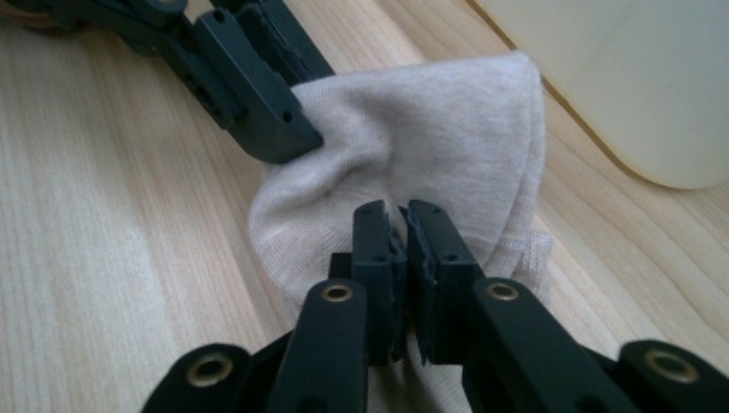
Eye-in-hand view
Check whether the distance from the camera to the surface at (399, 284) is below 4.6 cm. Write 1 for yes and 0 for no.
0
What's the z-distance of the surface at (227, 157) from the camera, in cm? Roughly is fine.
about 13 cm
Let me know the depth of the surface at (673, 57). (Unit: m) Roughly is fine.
about 0.11 m
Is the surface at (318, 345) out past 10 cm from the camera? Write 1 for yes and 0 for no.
0
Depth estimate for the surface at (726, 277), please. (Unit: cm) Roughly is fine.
about 13 cm
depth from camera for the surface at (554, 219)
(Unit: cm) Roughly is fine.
about 13 cm
